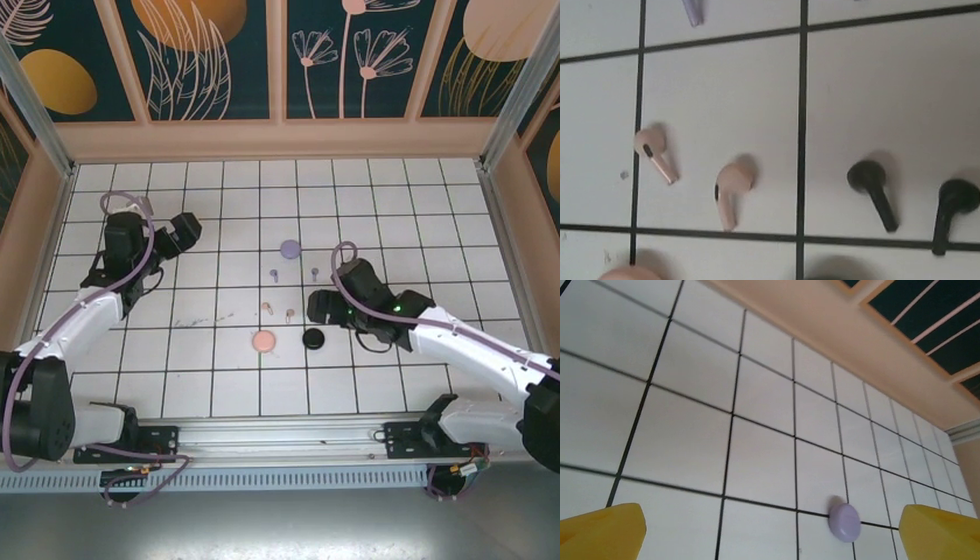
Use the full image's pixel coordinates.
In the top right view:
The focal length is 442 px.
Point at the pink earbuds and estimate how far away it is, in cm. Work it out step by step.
Location: (732, 186)
Endpoints: (719, 217), (742, 164)
Size in the image = sqrt((742 - 719)^2 + (217 - 164)^2) = 58 px
Physical size: about 2.8 cm
Depth = focal length * physical size / size in the image = 442 * 2.8 / 58 = 21.3 cm
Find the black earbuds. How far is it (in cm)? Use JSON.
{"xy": [873, 189], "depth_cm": 18.5}
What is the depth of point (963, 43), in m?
0.18
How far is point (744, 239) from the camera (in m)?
0.21
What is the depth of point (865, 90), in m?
0.20
